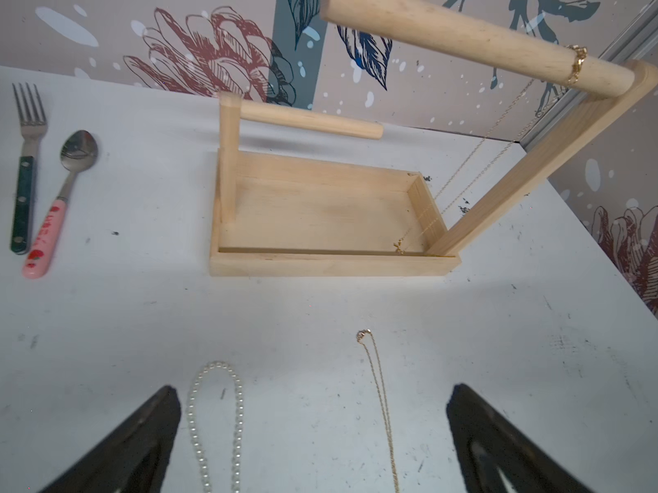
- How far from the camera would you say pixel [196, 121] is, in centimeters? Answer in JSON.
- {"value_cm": 40.1}
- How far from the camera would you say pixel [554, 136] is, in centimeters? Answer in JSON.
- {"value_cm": 24.6}
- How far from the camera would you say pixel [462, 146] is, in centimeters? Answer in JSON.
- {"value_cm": 59.9}
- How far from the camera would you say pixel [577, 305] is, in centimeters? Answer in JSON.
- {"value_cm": 44.4}
